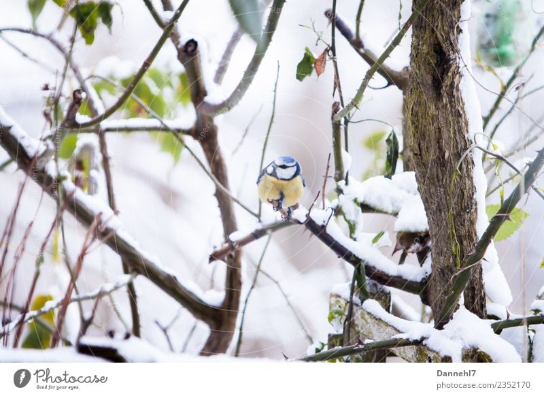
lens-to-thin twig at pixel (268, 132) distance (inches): 35.2
